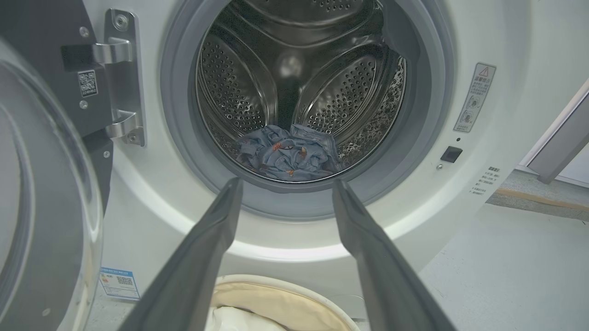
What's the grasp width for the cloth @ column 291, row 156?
The breadth of the cloth @ column 291, row 156 is about 9.3 cm.

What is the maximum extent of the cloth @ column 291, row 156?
The real-world length of the cloth @ column 291, row 156 comes to approximately 19.0 cm.

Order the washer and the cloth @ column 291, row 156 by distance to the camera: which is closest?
Checking the washer against the cloth @ column 291, row 156, the one with less depth is the washer.

